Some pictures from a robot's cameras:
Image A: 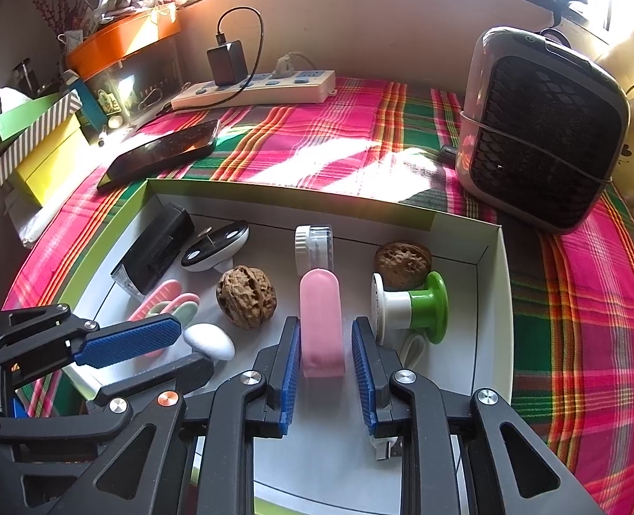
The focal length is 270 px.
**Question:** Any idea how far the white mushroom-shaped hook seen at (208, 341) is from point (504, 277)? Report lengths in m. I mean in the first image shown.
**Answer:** 0.137 m

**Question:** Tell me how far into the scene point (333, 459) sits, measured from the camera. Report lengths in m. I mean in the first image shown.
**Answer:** 0.096 m

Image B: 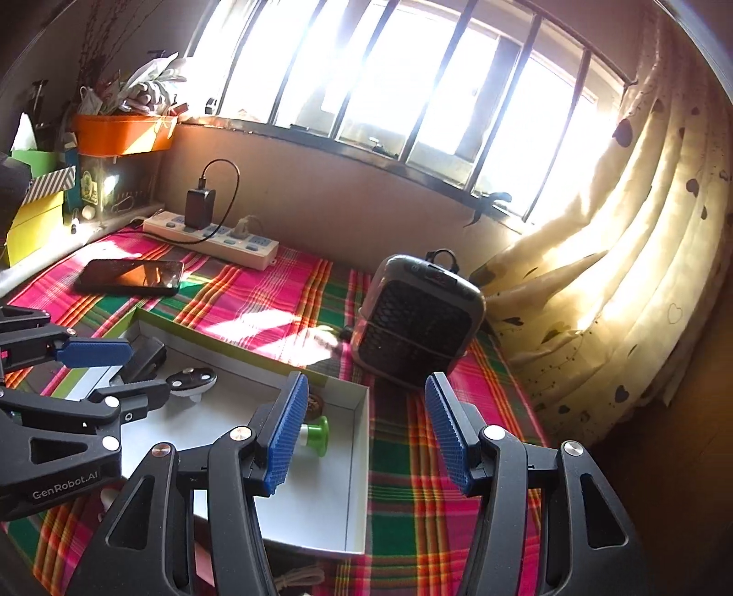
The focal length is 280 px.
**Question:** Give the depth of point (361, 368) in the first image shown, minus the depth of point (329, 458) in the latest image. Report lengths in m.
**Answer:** -0.115 m

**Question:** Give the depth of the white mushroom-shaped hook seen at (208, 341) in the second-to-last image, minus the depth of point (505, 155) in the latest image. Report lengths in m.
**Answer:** -0.346 m

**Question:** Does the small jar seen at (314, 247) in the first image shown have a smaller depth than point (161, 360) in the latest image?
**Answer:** yes

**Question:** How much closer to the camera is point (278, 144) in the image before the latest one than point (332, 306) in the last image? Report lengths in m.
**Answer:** 0.165 m

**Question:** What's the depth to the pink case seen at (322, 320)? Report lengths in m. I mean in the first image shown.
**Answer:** 0.112 m

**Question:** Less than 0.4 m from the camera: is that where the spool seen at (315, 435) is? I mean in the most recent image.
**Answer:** yes

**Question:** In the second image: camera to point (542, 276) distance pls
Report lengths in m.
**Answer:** 0.430 m

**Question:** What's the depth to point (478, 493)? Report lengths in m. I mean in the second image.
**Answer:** 0.062 m

